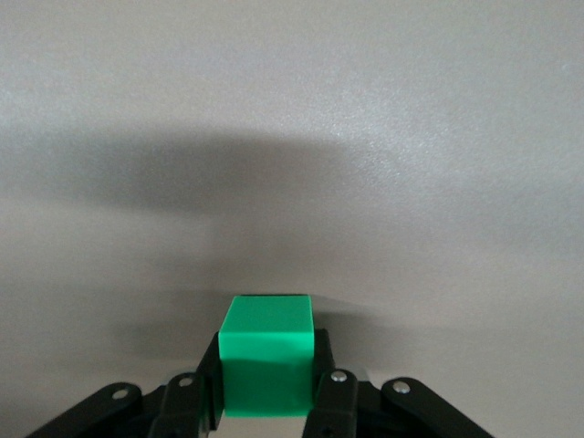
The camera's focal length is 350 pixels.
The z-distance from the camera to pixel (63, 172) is 5.8 inches.
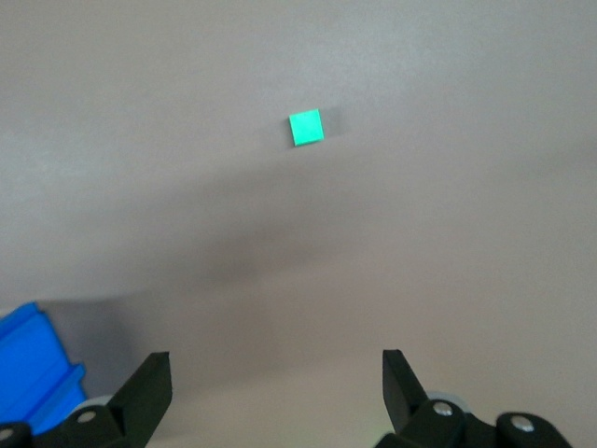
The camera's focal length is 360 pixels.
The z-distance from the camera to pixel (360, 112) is 17.5 inches.
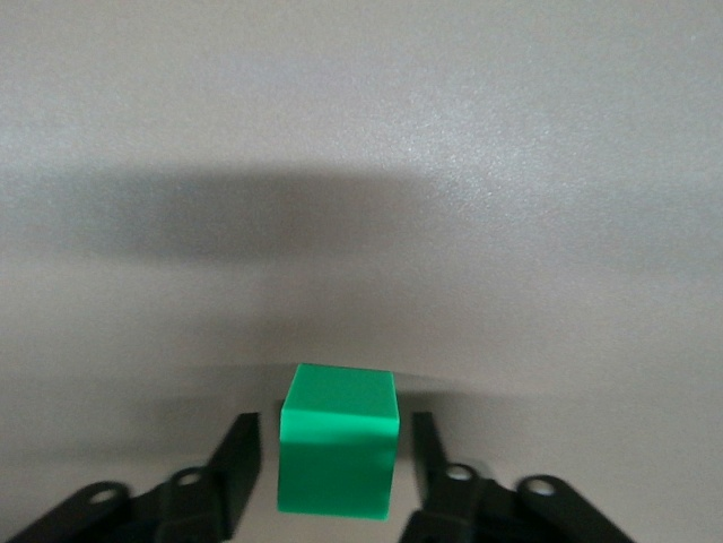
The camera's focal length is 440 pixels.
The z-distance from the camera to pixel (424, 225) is 5.7 inches.
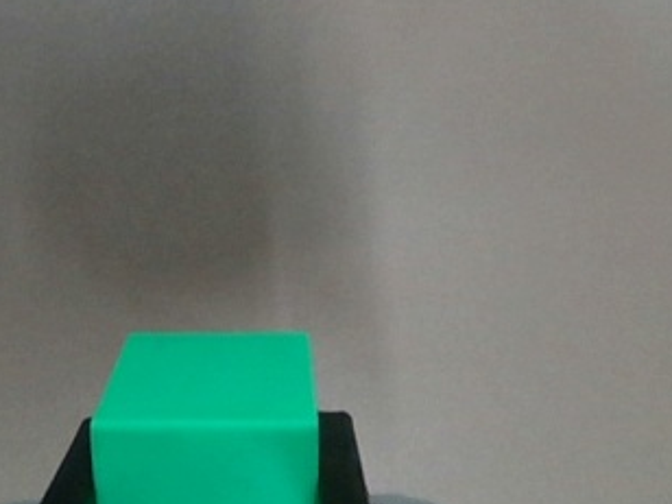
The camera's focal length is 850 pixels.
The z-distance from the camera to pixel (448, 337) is 9.9 inches.
